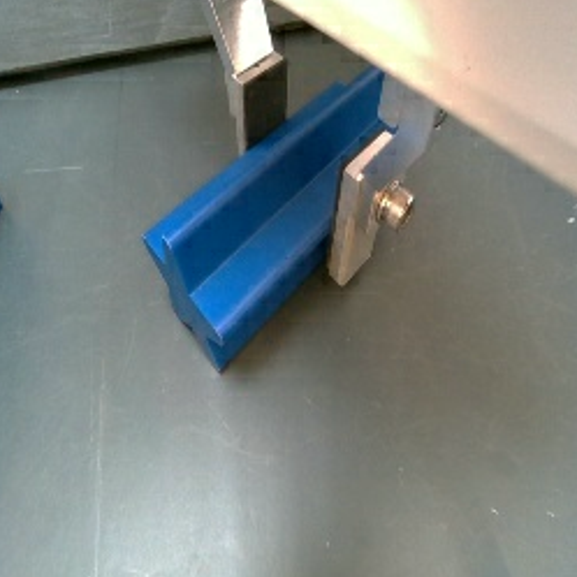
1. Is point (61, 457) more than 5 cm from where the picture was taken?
Yes
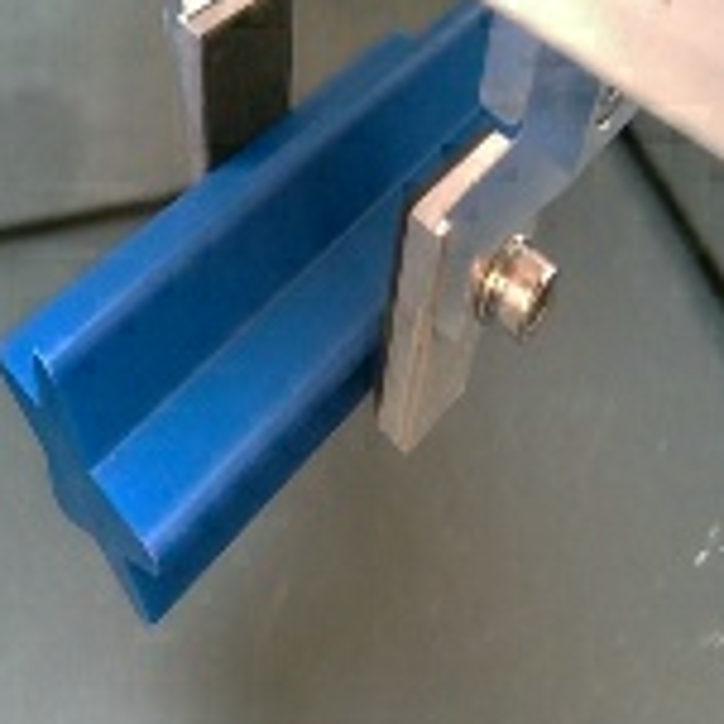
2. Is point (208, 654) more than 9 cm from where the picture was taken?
Yes
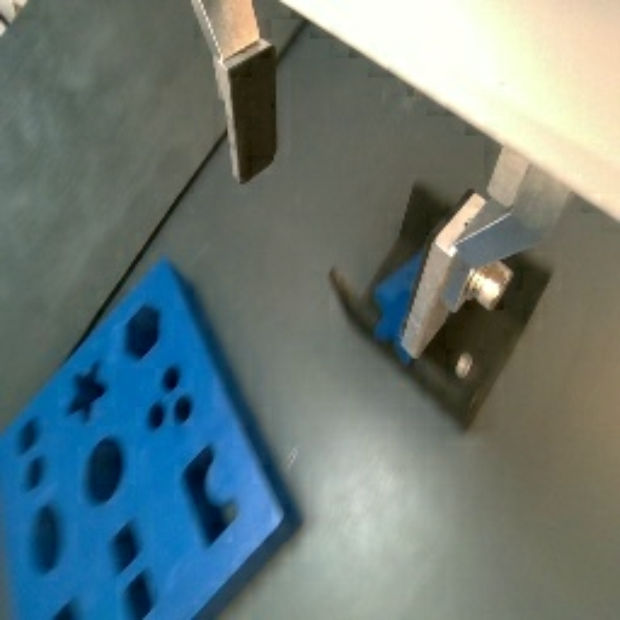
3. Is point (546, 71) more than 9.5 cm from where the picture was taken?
No
